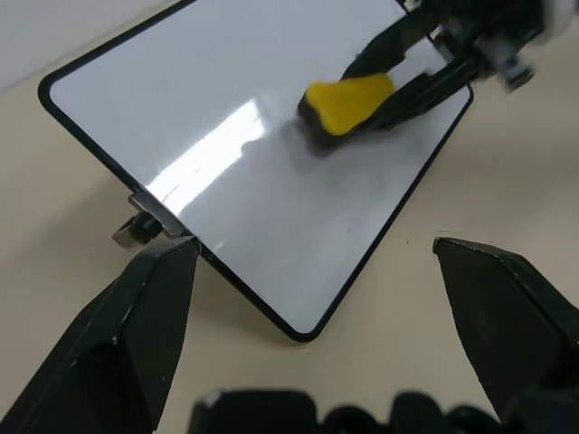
Q1. Compare the depth of the spot at (67, 103) and the eraser at pixel (349, 101). Which is farther?
A1. The eraser at pixel (349, 101).

Q2. Please estimate how far the spot at (478, 25) lies from the board at pixel (208, 171). Roughly is fine.
A2. 167 mm.

Q3. For the log: distance between the eraser at pixel (349, 101) and the spot at (182, 114)? Roughly is fine.
A3. 96 mm.

Q4. How far back from the lens is the board at pixel (208, 171)? Roughly is fine.
A4. 190 mm.

Q5. What is the distance between the camera and the spot at (314, 127)? Roughly is fine.
A5. 209 mm.

